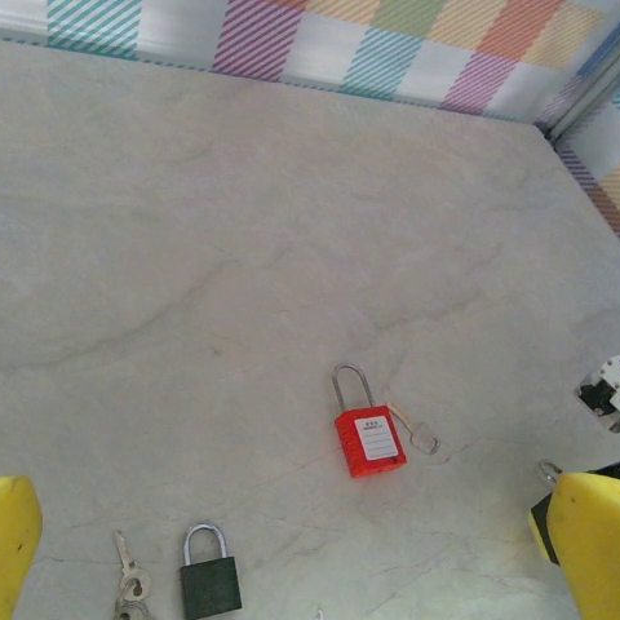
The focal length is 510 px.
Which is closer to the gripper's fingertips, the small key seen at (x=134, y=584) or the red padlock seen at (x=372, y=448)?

small key

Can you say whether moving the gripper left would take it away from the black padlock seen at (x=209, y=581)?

No.

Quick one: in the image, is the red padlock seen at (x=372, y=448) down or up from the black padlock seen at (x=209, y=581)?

up

